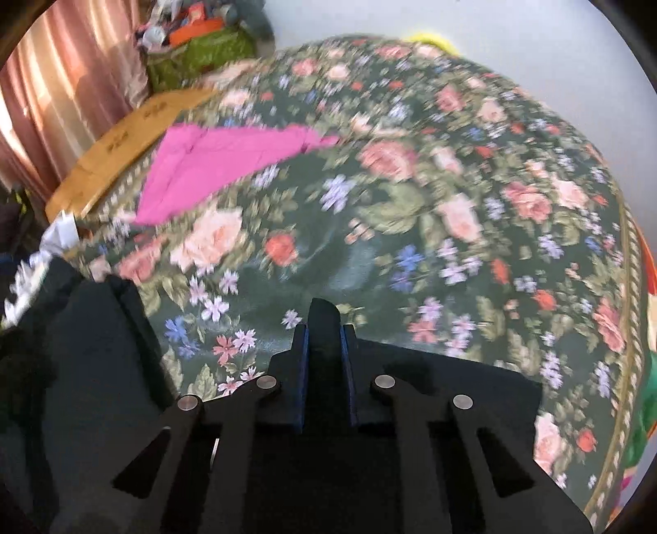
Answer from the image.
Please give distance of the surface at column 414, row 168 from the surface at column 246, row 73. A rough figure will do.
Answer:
Roughly 46 cm.
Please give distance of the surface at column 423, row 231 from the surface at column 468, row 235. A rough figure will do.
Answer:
Roughly 4 cm.
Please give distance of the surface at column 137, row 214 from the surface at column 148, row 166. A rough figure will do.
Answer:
Roughly 9 cm.
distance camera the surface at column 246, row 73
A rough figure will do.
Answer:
Roughly 39 cm.
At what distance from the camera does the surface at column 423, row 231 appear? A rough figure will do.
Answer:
Roughly 15 cm.
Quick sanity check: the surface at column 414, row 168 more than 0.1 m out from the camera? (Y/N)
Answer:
Y.
